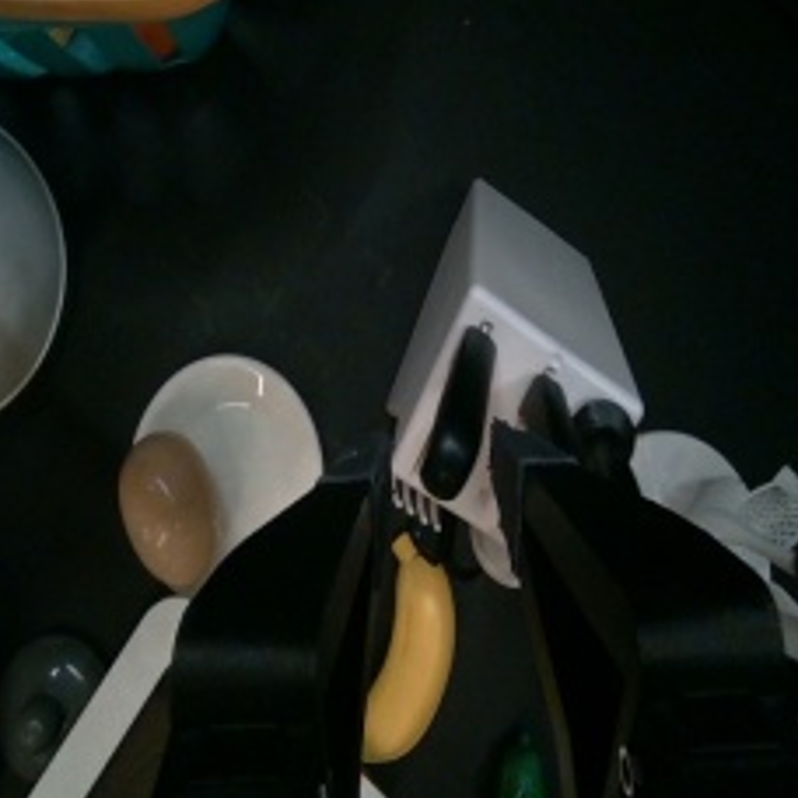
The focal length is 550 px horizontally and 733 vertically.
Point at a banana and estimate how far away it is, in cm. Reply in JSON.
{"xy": [404, 698], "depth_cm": 27.8}
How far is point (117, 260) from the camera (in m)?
0.293
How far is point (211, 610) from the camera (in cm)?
7.8
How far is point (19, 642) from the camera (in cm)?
27.9
